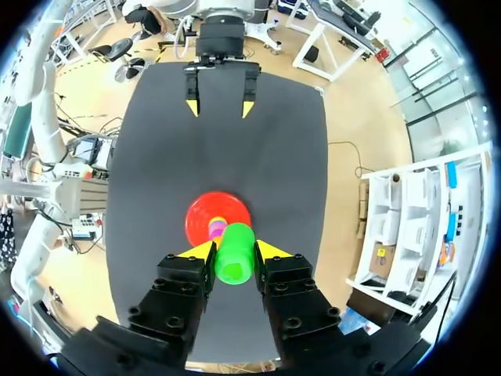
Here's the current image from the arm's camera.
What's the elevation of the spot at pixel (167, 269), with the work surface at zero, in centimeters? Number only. 35.7
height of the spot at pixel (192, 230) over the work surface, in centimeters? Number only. 2.3
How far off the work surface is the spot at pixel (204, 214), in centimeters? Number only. 2.3
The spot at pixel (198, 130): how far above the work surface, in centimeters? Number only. 0.0
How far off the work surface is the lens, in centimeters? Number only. 43.8
